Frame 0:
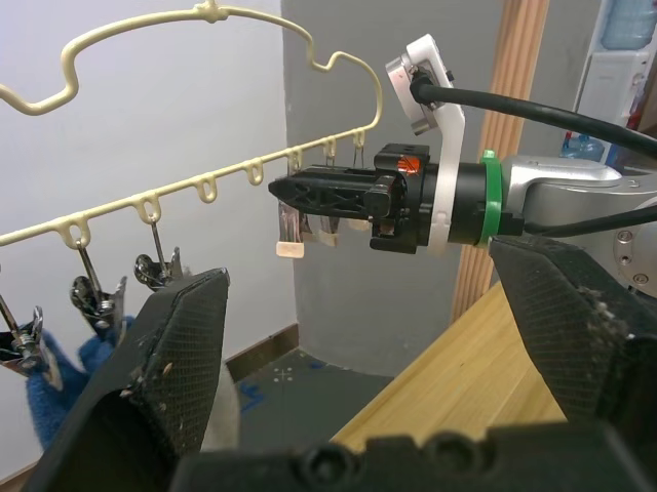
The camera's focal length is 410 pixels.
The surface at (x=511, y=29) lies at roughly 0.41m from the camera.
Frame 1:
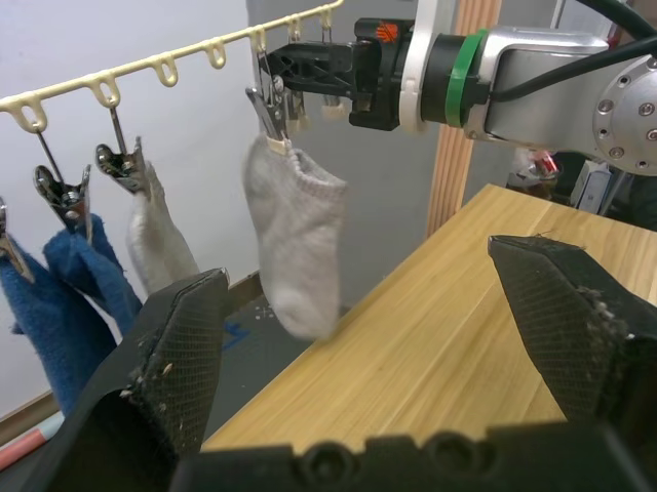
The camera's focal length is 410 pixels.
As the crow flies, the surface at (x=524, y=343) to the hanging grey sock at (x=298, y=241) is 0.23m.
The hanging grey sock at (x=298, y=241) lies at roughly 0.31m from the camera.
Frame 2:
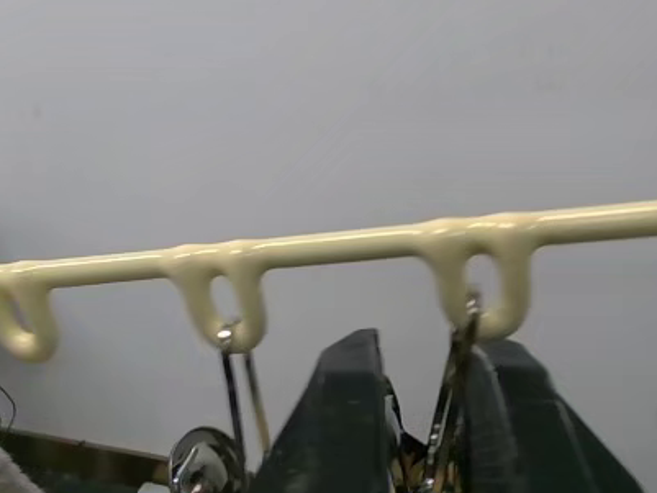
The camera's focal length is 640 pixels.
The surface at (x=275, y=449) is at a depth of 0.07m.
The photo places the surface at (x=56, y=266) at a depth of 0.13m.
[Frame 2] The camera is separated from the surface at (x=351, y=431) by 0.07m.
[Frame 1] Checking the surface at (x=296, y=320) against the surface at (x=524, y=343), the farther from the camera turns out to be the surface at (x=296, y=320).
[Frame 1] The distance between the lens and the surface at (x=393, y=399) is 0.32m.
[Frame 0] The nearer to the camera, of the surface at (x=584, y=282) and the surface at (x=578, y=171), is the surface at (x=584, y=282).
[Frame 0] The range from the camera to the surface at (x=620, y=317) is 0.06m.
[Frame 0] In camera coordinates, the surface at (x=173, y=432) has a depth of 0.07m.
